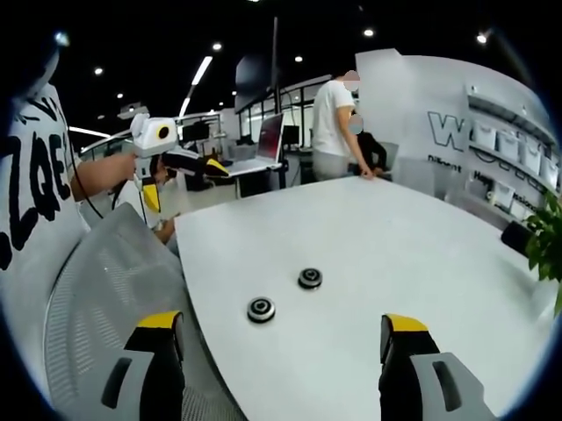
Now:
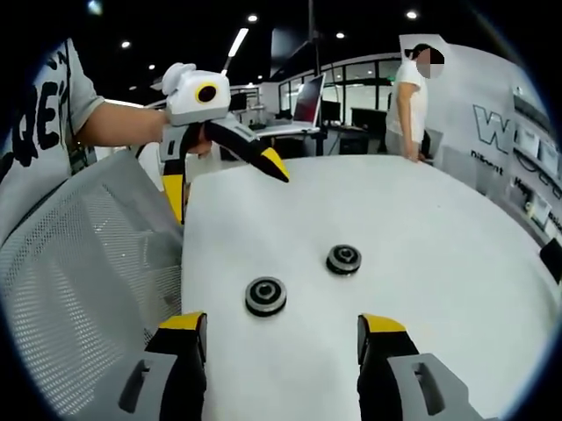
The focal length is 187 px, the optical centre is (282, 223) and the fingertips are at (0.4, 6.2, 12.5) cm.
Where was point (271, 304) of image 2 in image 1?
[265, 314]
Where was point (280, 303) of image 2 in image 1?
[271, 313]
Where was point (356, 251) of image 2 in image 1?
[318, 271]
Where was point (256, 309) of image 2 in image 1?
[255, 318]
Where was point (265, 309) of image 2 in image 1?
[262, 317]
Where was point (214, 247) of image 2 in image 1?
[207, 275]
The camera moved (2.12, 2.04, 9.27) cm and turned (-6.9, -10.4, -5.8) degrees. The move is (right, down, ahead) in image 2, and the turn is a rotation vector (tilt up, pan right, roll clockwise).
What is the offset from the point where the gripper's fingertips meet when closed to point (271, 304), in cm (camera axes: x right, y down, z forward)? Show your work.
Same point in image 1: (265, 314)
Lens distortion: too large to triangulate
Depth by eye ≈ 16.4 cm
Right of the camera ≈ -1.1 cm
Down from the camera ≈ 7.6 cm
From the fingertips = (right, down, depth) - fingertips = (-1.1, 7.6, 16.4) - (0.4, 6.2, 12.5) = (-1.5, 1.4, 3.9) cm
If I closed now, would that point be between the fingertips? no
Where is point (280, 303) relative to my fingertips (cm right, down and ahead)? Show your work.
Same point in image 1: (271, 313)
Lens distortion: too large to triangulate
Depth by eye ≈ 16.7 cm
Right of the camera ≈ -0.2 cm
Down from the camera ≈ 7.6 cm
From the fingertips = (right, down, depth) - fingertips = (-0.2, 7.6, 16.7) - (0.4, 6.2, 12.5) = (-0.6, 1.4, 4.2) cm
If I closed now, would that point be between the fingertips? no
